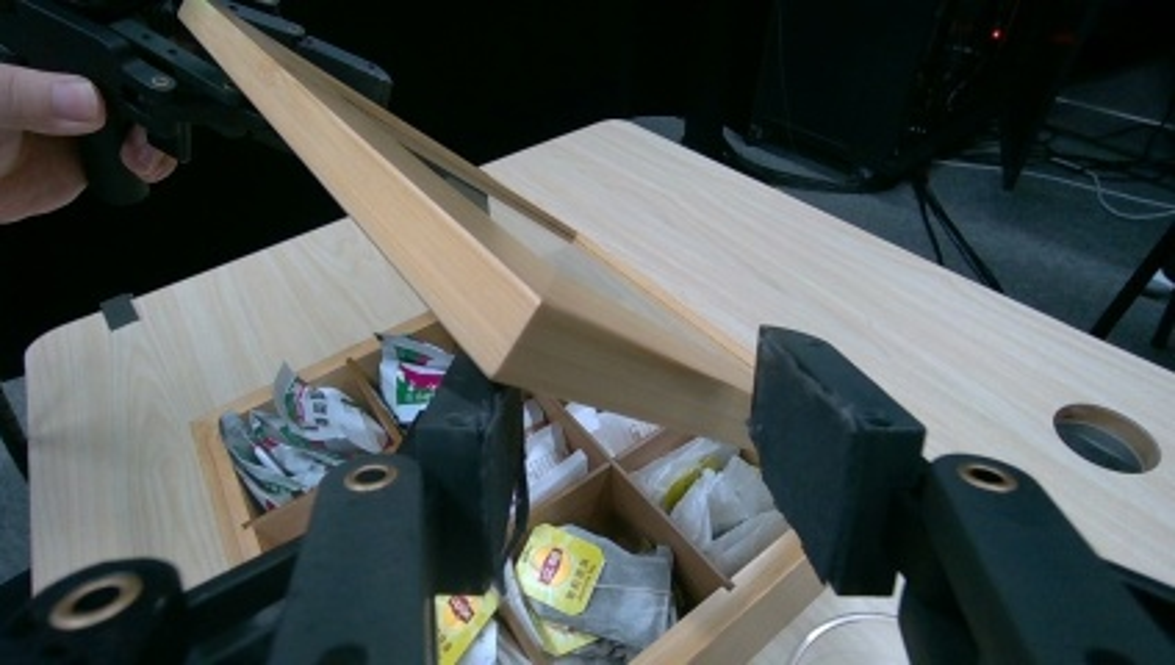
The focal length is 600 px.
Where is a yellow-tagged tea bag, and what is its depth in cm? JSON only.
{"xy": [561, 561], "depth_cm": 24.1}
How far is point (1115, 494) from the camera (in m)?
0.318
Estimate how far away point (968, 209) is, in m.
1.651
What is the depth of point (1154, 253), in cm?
89.3
